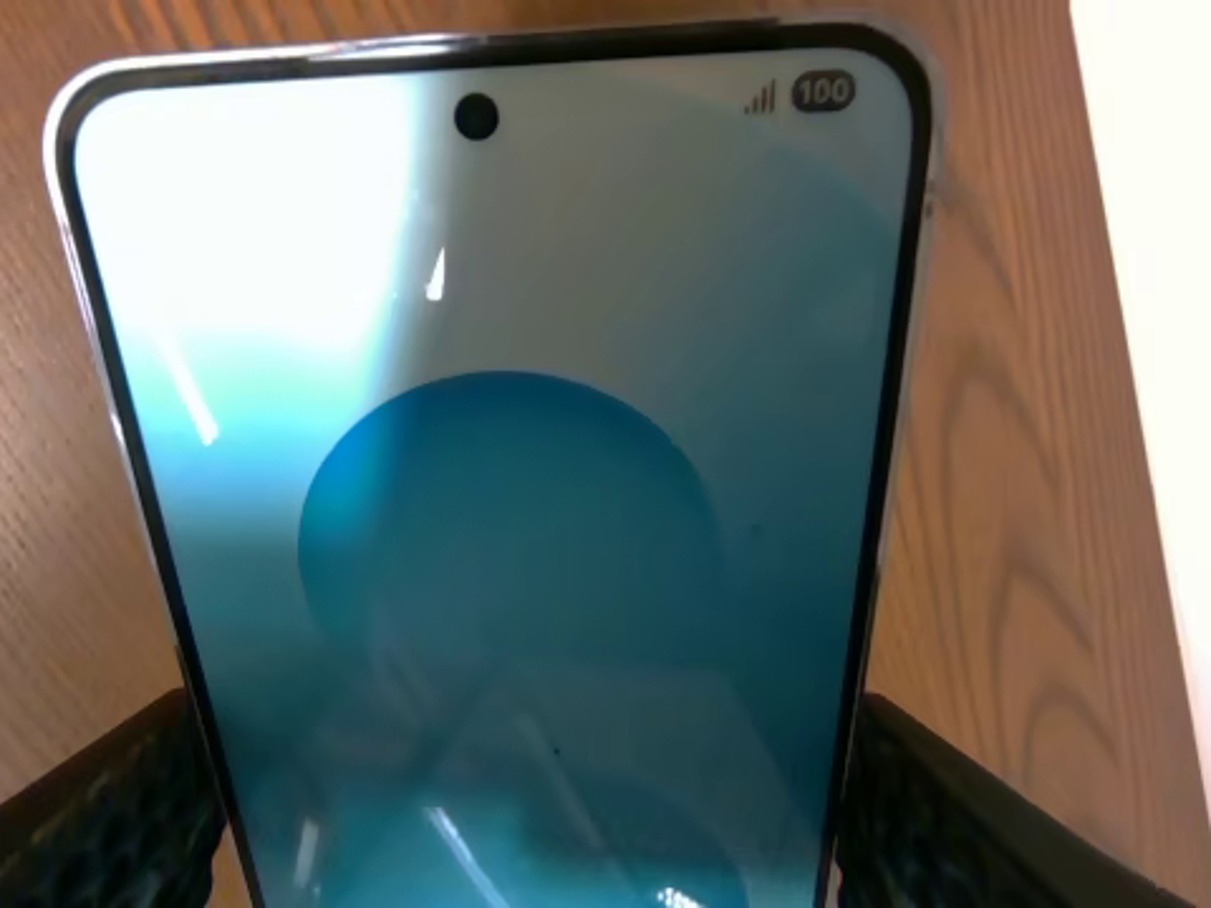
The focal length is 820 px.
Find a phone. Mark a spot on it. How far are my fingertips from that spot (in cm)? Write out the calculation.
Where the fingertips would meet: at (508, 745), depth ≈ 9.5 cm
Phone: at (495, 273), depth ≈ 7.0 cm
Forward = object depth - fingertip depth = 7.0 - 9.5 = -2.5 cm
Right of the fingertips ≈ -0.1 cm
Down from the fingertips ≈ -4.9 cm
Distance = √(forward² + right² + down²) = √((-2.5)² + (-0.1)² + (-4.9)²) = 5.5 cm
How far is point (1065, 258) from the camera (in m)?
0.375
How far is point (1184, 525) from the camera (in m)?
0.436
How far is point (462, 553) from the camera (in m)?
0.080
